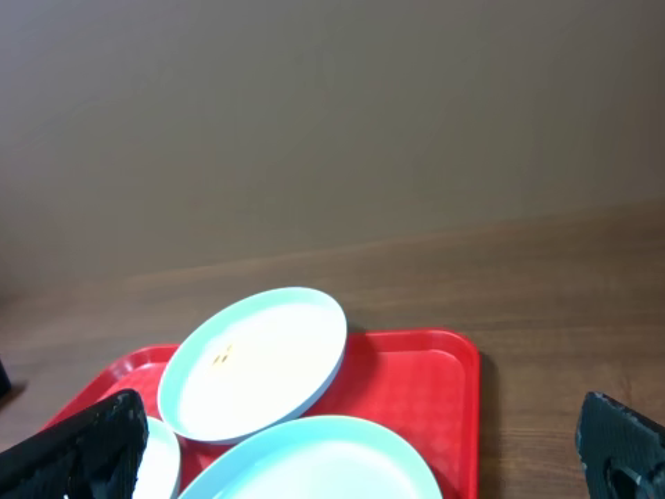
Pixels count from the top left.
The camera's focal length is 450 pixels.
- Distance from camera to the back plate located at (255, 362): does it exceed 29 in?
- No
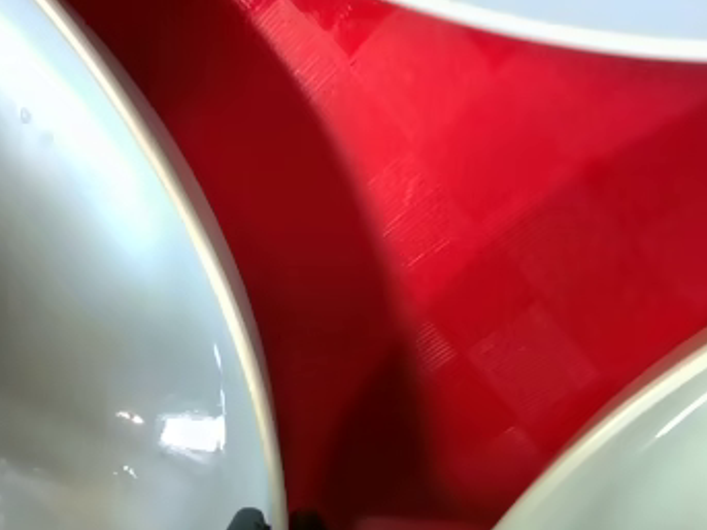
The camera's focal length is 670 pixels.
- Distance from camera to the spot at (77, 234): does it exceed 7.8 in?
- No
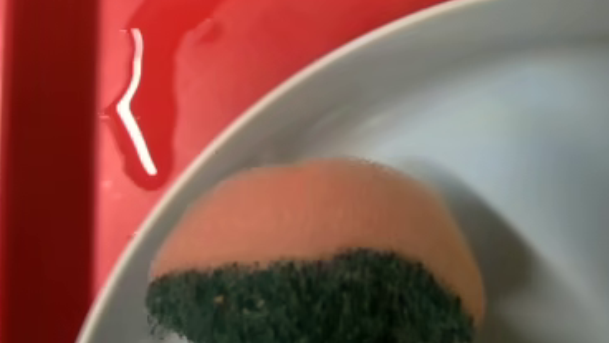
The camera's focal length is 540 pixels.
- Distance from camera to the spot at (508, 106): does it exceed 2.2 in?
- Yes
